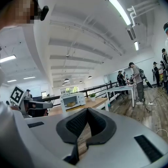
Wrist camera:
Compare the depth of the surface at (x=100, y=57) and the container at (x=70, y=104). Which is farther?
the surface at (x=100, y=57)
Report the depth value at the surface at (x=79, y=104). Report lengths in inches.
38.2 inches
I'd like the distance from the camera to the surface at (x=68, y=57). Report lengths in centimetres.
369.4 centimetres
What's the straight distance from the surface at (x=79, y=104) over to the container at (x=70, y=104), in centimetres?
17.5 centimetres
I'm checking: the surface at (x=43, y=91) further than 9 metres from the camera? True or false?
false
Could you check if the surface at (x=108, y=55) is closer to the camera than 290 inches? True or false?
true
